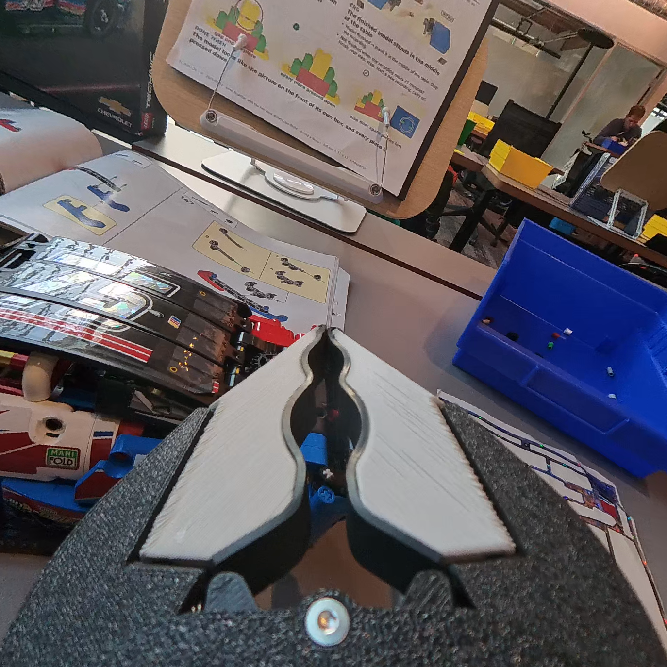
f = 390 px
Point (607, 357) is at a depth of 53.1 centimeters.
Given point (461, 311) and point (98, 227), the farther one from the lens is point (461, 311).
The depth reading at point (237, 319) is 19.5 centimeters.
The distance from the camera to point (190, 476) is 7.4 centimeters.
